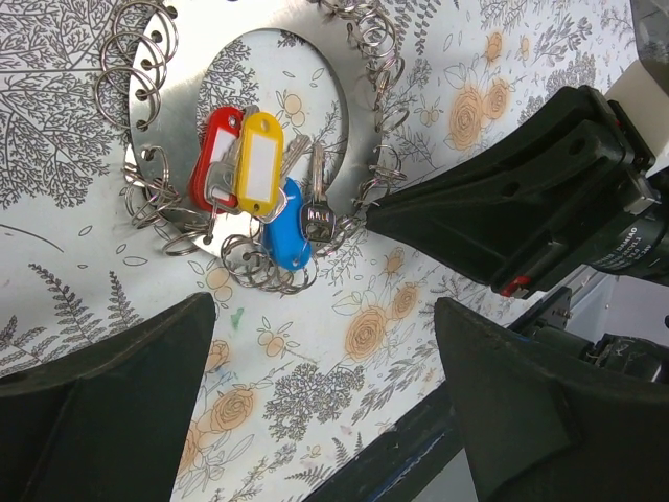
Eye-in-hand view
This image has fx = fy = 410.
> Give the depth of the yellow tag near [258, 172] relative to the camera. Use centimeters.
About 19.2cm.
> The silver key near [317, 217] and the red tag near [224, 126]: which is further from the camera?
The silver key.
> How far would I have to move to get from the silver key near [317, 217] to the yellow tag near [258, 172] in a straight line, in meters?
About 0.041m.
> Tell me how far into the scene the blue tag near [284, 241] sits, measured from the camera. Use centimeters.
About 20.6cm.
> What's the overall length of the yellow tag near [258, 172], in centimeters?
About 4.8cm.
